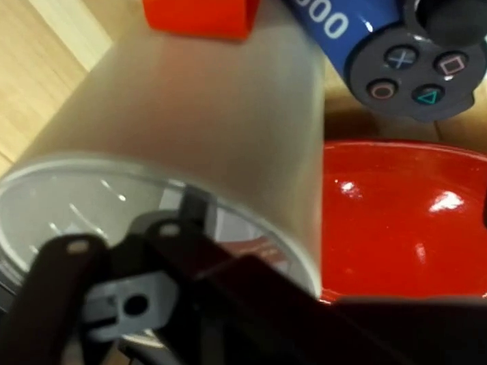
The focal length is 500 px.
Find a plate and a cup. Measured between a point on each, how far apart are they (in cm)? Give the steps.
Plate: at (396, 234), depth ≈ 30.7 cm
Cup: at (205, 105), depth ≈ 13.3 cm
Difference across the image ≈ 12.1 cm
Depth difference = 30.7 - 13.3 = 17.4 cm
Distance = sqrt(difference across the image^2 + depth difference^2) = sqrt(12.1^2 + 17.4^2) = 21.2 cm
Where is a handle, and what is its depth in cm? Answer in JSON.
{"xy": [201, 5], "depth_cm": 14.2}
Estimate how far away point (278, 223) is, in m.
0.122
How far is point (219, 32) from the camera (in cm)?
15.0
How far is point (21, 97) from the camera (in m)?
0.291
